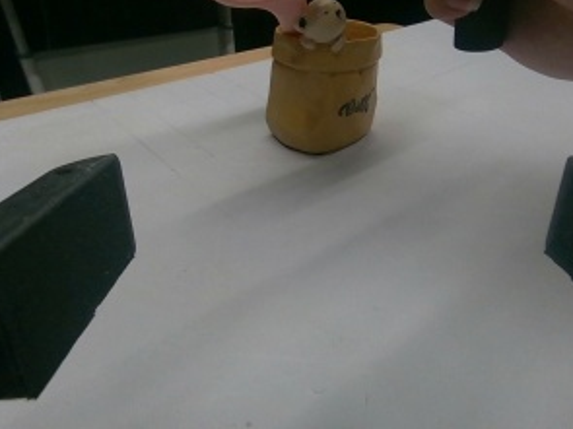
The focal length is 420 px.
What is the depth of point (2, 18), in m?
1.301
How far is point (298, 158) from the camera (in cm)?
29.9
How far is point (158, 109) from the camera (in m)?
0.358
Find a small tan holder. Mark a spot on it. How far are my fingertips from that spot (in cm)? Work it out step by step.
Where the fingertips would meet: at (337, 178), depth: about 10.8 cm
Small tan holder: at (323, 82), depth: about 27.4 cm
Forward = object depth - fingertip depth = 27.4 - 10.8 = 16.6 cm
Right of the fingertips: about -0.2 cm
Down from the fingertips: about -7.0 cm
Straight-line distance = sqrt(forward^2 + right^2 + down^2) = sqrt(16.6^2 + (-0.2)^2 + (-7.0)^2) = 18.0 cm
